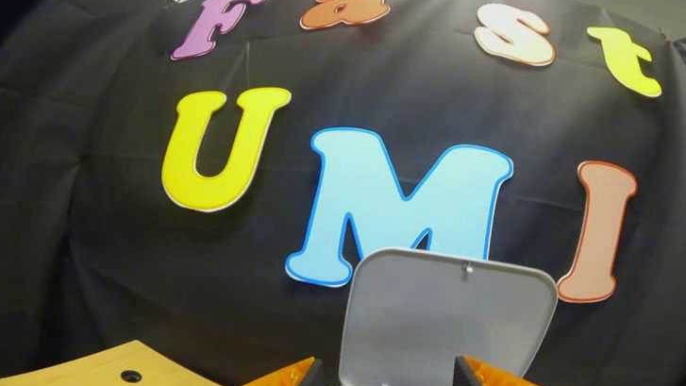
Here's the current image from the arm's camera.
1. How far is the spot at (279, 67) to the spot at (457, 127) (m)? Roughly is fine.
Just about 0.40m.
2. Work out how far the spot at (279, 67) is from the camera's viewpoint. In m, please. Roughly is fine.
Depth: 0.59m.
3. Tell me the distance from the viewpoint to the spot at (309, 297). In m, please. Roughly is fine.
It's about 0.48m away.
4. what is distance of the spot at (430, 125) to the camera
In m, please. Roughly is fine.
Depth: 0.49m.
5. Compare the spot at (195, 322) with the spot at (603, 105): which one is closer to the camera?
The spot at (603, 105) is closest.
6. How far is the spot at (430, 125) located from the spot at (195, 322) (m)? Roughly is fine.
~0.65m
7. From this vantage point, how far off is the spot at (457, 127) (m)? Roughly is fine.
About 0.47m.
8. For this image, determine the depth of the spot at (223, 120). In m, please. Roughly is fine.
It's 0.59m away.
